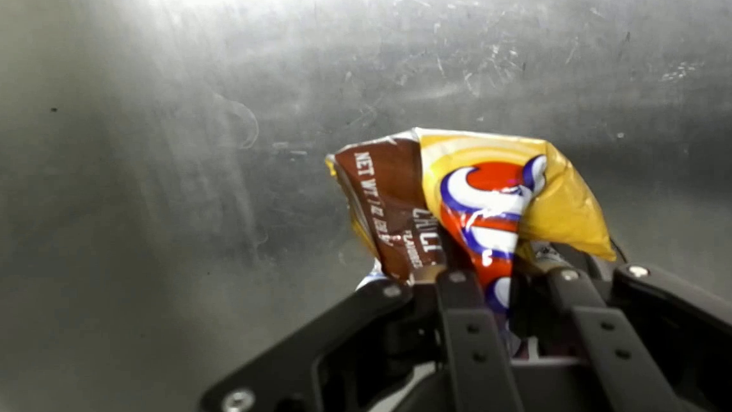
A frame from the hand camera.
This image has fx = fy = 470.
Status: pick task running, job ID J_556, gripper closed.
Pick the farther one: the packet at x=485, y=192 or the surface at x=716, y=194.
surface at x=716, y=194
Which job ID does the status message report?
The status message reports job ID J_556.
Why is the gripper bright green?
The gripper isn't green; it is black.
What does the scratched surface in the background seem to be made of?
It seems to be made of metal, perhaps stainless steel.
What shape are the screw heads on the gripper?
The screw heads are round.
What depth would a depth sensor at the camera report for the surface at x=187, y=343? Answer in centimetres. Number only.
26.5
